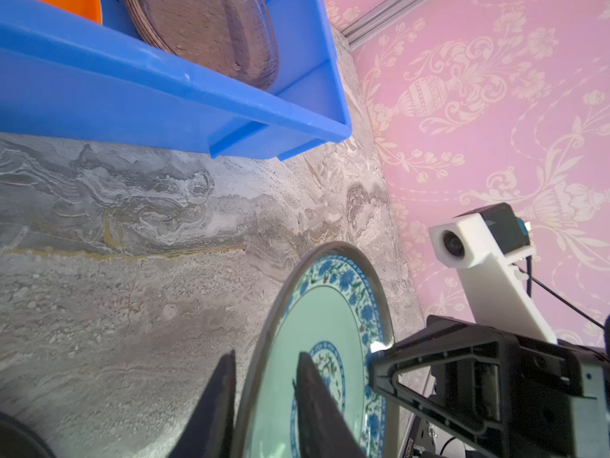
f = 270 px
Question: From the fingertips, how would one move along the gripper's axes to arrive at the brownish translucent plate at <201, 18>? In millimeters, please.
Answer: left 59 millimeters / up 125 millimeters / forward 234 millimeters

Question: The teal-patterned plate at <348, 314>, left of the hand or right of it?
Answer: right

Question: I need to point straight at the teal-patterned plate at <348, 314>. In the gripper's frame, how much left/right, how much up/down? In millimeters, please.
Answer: right 50 millimeters / down 39 millimeters

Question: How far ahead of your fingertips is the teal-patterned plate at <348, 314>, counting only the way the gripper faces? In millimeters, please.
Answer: 60 millimeters

